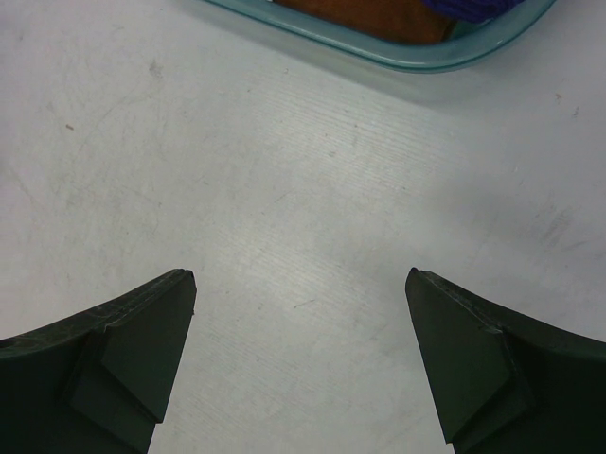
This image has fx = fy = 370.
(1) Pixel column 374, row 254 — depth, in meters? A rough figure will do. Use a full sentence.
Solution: The distance between the lens and pixel column 374, row 254 is 0.32m.
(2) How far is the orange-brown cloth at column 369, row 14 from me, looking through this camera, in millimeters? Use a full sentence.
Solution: From where the picture was taken, the orange-brown cloth at column 369, row 14 is about 242mm away.
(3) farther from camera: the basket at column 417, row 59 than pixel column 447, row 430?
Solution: yes
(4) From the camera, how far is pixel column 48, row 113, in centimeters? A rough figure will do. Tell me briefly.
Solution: Pixel column 48, row 113 lies at roughly 42cm from the camera.
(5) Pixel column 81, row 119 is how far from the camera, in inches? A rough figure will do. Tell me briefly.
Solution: Pixel column 81, row 119 sits 16in from the camera.
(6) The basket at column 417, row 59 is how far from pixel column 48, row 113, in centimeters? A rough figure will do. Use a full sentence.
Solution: The basket at column 417, row 59 lies at a distance from pixel column 48, row 113 of about 41cm.
